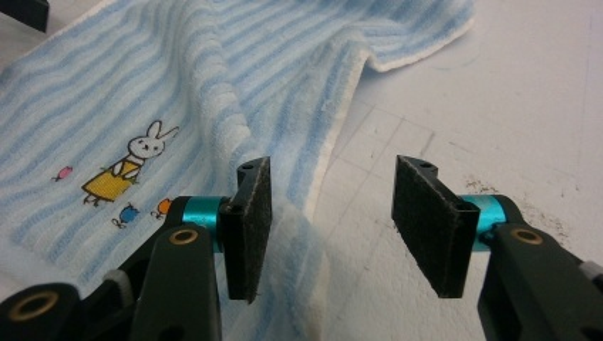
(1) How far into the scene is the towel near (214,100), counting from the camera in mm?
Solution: 177
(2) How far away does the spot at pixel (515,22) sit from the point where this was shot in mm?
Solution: 260
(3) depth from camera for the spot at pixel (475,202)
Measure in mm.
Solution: 77
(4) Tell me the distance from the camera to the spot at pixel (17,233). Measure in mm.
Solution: 139
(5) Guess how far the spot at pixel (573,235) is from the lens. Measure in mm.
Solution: 144
